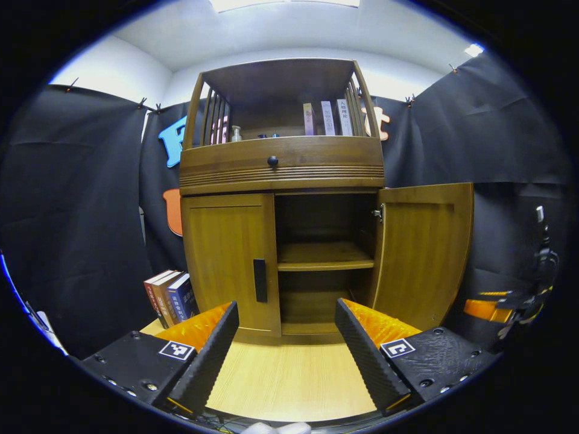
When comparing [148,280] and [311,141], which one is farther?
[148,280]

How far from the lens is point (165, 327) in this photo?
0.539 meters

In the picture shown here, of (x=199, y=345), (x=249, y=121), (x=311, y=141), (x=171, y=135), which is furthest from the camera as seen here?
(x=171, y=135)

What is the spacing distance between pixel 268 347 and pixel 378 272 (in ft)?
1.563

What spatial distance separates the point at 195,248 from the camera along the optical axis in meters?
0.504

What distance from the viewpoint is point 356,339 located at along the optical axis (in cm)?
9.3

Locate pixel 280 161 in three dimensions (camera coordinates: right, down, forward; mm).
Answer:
(-22, -157, 460)

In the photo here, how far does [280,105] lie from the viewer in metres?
0.784

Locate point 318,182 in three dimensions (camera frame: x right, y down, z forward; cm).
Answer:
(6.9, -9.5, 45.4)

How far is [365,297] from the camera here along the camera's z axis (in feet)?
1.707

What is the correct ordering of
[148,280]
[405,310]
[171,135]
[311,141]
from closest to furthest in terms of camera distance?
[405,310], [311,141], [148,280], [171,135]

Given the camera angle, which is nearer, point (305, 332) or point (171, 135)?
point (305, 332)

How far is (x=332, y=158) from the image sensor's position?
1.473 feet

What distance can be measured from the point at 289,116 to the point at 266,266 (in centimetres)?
75.5

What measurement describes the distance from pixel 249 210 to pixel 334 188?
22.0 centimetres

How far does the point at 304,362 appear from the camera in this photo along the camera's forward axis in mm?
443

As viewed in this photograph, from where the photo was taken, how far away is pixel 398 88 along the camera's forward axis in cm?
92.6

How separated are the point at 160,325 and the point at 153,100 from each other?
1588 millimetres

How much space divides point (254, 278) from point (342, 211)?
0.518 meters

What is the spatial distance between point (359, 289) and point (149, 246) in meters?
1.173

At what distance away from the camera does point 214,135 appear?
65.9cm

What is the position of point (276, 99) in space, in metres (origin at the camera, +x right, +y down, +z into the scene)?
(-0.059, -0.612, 0.727)

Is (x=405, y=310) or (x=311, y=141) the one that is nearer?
(x=405, y=310)
